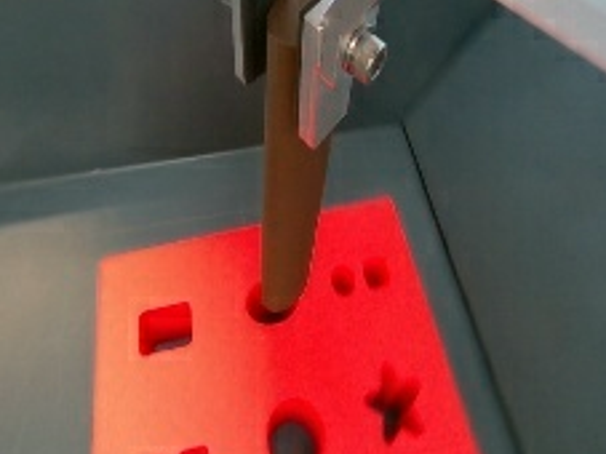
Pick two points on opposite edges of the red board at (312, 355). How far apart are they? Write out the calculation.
True size ≈ 23.1 cm
Opposite edges: (97, 355), (444, 355)
Size in the image = 444 - 97 = 347 px
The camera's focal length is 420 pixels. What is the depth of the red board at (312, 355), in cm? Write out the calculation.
Distance from the camera = focal length × true size / size in the image = 420 × 23.1 / 347 = 28.0 cm
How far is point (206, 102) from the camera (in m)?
0.387
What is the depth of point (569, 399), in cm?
27.9
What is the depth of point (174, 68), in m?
0.367
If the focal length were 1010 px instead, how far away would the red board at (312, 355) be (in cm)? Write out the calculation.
Distance from the camera = focal length × true size / size in the image = 1010 × 23.1 / 347 = 67.2 cm
